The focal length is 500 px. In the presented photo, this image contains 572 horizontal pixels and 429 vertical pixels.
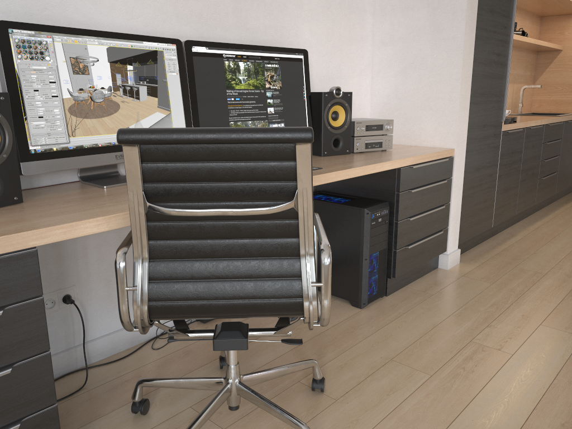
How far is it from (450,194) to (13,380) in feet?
8.11

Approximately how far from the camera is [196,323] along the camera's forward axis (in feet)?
7.80

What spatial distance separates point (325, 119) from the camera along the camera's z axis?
2532 mm

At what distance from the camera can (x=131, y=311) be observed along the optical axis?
7.03ft

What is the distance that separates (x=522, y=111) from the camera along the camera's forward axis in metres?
5.46

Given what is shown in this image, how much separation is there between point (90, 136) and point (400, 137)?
202cm

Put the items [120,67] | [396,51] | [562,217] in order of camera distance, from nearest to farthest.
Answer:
1. [120,67]
2. [396,51]
3. [562,217]

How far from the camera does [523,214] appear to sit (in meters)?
4.29

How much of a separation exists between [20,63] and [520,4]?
464 cm

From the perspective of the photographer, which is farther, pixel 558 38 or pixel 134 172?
pixel 558 38

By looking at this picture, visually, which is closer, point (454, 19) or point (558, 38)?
point (454, 19)

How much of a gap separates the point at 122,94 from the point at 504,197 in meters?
2.93

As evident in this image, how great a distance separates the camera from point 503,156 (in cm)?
355

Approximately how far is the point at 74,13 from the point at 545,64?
5.30 meters

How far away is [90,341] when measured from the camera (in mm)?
2014

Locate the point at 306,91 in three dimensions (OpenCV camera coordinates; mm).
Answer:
(106, -622, 2500)

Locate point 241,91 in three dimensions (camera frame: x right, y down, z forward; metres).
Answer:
(-0.20, -0.55, 2.22)

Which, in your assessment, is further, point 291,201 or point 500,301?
point 500,301

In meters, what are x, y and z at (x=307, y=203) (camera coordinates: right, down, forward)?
(0.06, -0.03, 1.29)

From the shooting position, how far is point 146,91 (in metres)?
1.88

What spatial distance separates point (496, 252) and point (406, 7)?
1725 millimetres

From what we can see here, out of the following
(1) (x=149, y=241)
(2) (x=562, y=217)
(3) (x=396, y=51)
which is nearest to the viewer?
(1) (x=149, y=241)

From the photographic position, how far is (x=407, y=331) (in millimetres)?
2285
